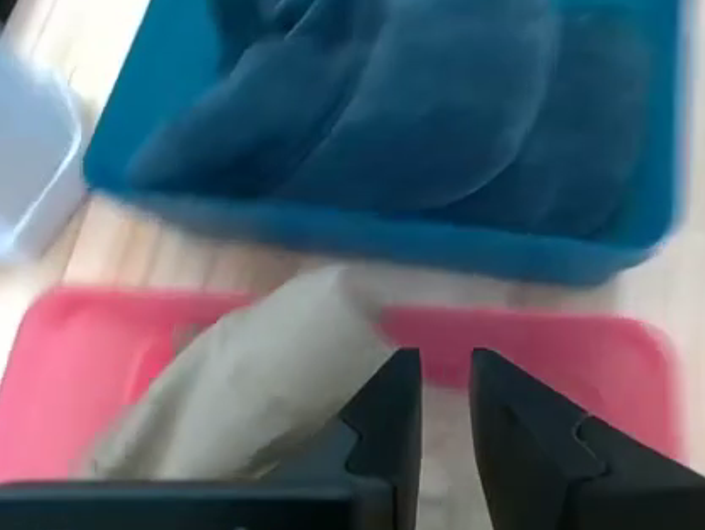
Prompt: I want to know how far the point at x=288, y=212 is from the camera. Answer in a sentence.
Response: The camera is 22.1 cm from the point at x=288, y=212.

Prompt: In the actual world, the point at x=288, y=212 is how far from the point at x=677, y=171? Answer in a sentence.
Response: My estimate is 15.1 cm.

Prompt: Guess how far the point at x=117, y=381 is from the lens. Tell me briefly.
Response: 27.8 cm, roughly.

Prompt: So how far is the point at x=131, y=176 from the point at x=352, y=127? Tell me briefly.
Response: Looks like 10.2 cm.

